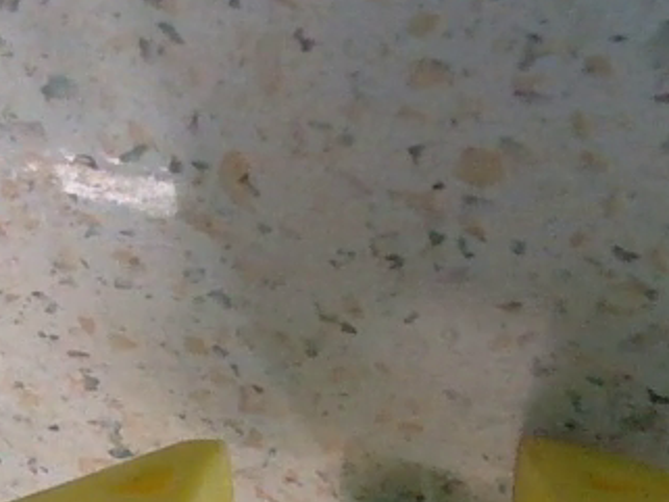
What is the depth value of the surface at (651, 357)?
about 8.3 centimetres
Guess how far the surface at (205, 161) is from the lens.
about 8.2 centimetres
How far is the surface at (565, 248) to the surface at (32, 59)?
about 5.6 centimetres
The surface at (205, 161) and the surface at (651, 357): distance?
about 4.9 centimetres
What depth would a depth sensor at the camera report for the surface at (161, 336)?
about 9.6 centimetres
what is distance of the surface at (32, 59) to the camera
about 8.0 centimetres
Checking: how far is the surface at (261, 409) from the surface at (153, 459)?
about 1.6 centimetres
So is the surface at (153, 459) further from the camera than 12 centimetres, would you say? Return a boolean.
false
